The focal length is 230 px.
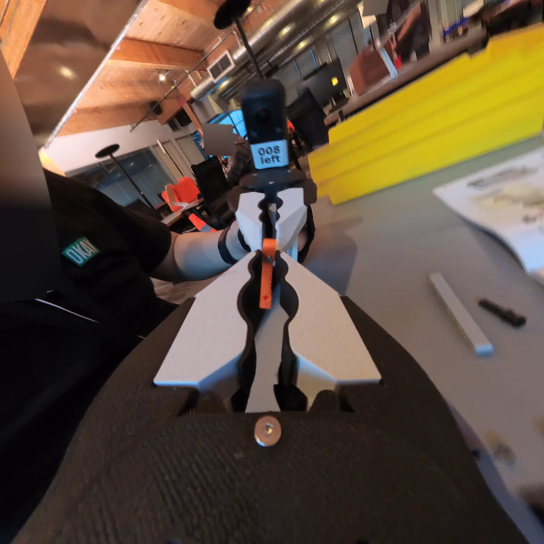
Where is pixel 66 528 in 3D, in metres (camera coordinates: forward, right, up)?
(0.038, -0.034, -0.043)

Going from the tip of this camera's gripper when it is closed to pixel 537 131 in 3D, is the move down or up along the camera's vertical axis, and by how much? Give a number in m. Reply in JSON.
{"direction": "up", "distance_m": 0.158}

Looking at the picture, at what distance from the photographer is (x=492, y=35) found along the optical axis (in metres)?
2.991

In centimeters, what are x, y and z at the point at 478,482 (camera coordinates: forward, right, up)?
(4.6, 4.2, -4.2)

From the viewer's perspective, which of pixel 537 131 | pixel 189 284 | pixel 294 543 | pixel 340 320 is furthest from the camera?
pixel 189 284

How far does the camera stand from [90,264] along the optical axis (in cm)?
28.9

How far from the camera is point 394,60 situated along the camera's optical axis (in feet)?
5.740

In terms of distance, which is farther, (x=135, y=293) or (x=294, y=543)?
(x=135, y=293)

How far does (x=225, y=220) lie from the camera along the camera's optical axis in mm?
2432

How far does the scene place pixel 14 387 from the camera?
0.194m

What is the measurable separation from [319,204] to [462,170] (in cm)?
22.9

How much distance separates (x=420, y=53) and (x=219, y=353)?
2523mm

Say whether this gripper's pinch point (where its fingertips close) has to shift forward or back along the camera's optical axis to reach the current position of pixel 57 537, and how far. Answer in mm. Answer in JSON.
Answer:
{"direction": "back", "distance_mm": 116}

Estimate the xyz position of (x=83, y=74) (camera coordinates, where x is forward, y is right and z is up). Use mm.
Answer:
(2894, -2390, 2509)

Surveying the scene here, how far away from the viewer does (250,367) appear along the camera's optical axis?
3.00 inches

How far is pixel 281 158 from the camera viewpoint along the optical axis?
26.0 centimetres

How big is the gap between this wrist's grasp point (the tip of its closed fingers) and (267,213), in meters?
0.081

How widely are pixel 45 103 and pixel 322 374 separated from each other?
5.083 m

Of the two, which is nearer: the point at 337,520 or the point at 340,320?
the point at 337,520

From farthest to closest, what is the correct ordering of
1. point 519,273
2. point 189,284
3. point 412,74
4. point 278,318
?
point 412,74
point 189,284
point 278,318
point 519,273

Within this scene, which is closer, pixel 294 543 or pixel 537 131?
pixel 294 543

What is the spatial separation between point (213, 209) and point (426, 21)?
2121 millimetres

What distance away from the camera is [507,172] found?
249mm

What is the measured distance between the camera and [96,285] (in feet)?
0.933

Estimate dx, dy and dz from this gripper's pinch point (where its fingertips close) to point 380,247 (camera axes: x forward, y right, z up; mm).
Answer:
(105, 124, 15)

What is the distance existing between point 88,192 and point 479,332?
47.4 centimetres

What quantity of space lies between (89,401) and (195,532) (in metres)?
0.278
